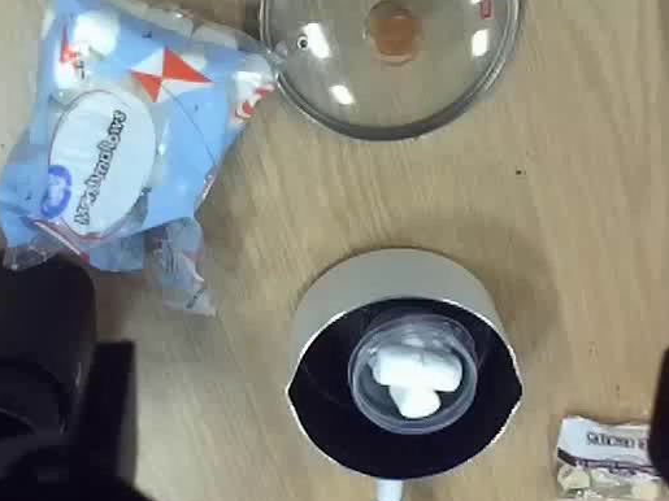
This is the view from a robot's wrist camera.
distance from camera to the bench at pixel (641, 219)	29.3 in
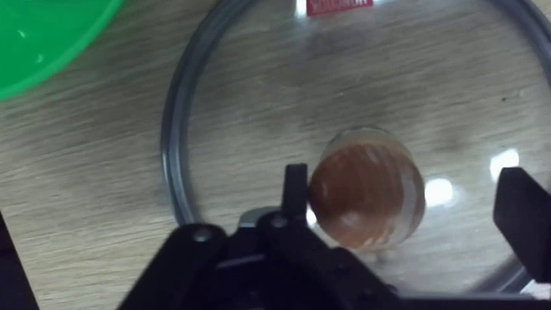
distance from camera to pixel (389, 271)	8.4 in
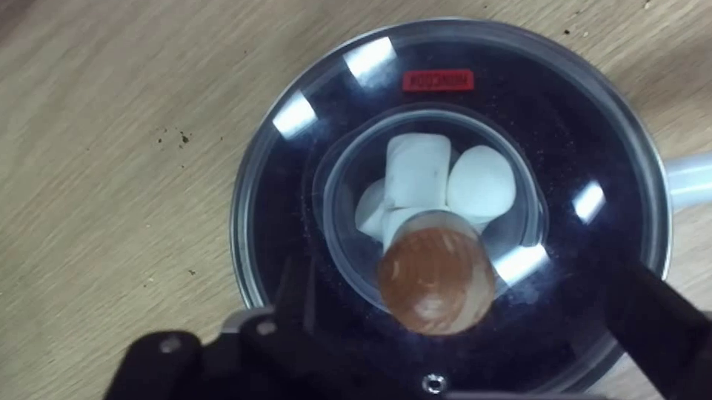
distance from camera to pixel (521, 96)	8.0 in
